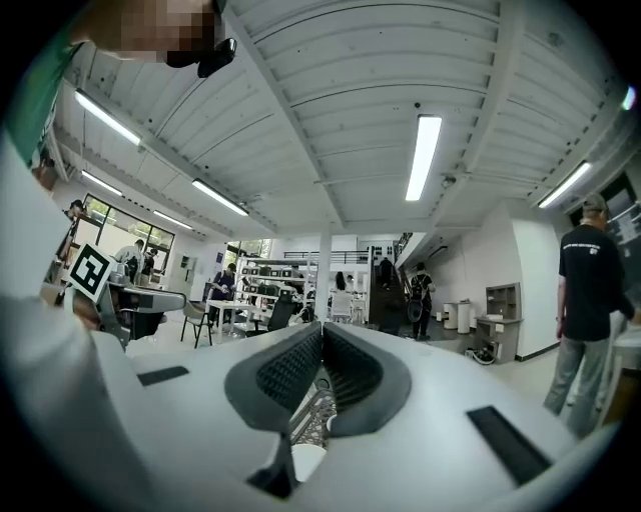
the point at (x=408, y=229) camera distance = 3.13 m
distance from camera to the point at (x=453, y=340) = 2.25 m
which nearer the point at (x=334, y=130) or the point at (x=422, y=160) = the point at (x=422, y=160)
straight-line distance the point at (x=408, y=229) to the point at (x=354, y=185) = 1.68 m
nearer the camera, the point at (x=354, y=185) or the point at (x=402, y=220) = the point at (x=354, y=185)
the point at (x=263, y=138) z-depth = 1.58 m
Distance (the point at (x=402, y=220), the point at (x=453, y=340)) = 2.82 m
